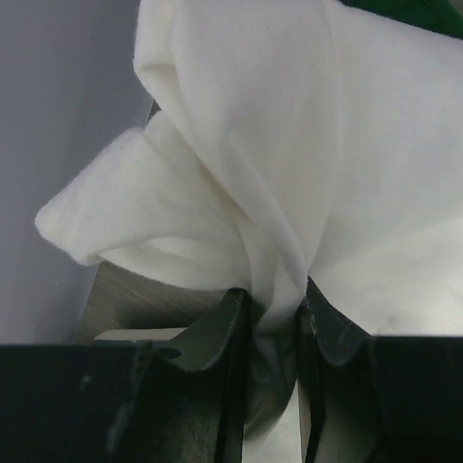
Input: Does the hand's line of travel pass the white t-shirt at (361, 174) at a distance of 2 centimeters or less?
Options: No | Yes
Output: No
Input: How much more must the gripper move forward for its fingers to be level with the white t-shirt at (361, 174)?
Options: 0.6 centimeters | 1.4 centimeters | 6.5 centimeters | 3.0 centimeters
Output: 3.0 centimeters
